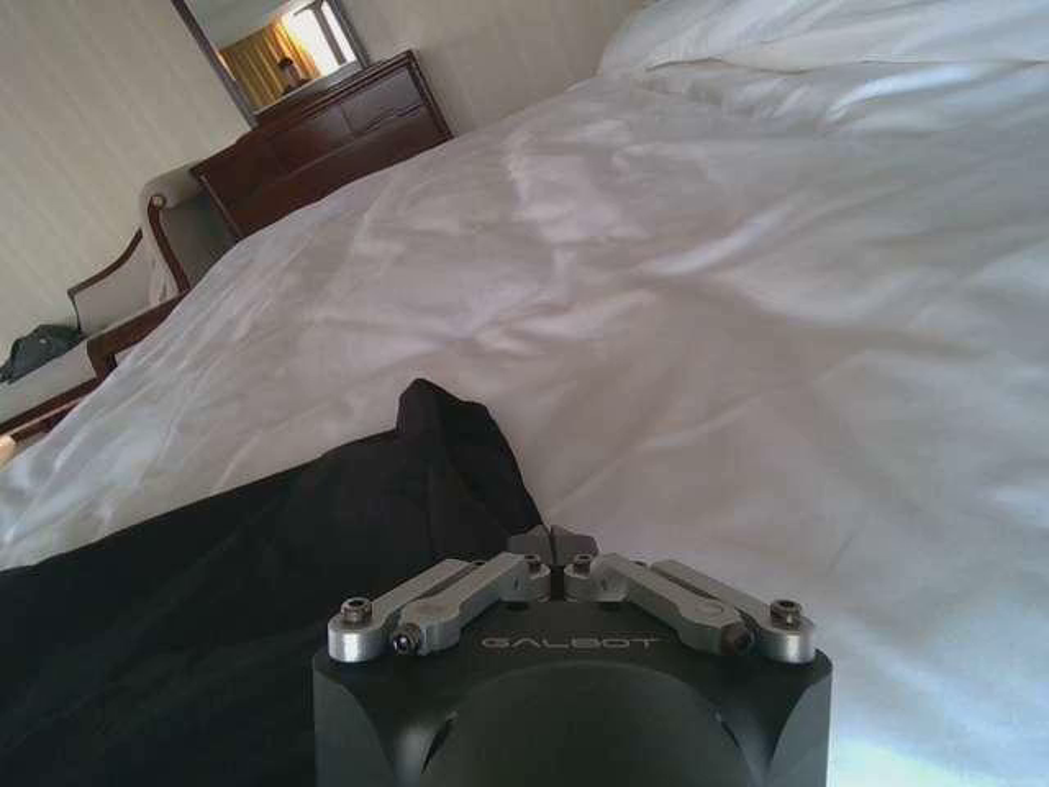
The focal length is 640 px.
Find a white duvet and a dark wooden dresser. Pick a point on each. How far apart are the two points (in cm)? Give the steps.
White duvet: pixel (738, 295), depth ≈ 37.4 cm
Dark wooden dresser: pixel (377, 118), depth ≈ 291.6 cm
Offset in the image plane ≈ 144.2 cm
Depth offset = 291.6 − 37.4 = 254.2 cm
Distance = √(offset in the image plane² + depth offset²) = √(144.2² + 254.2²) = 292.3 cm
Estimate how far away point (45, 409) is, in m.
3.140
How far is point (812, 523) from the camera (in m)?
0.234
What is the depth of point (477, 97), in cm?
333.0
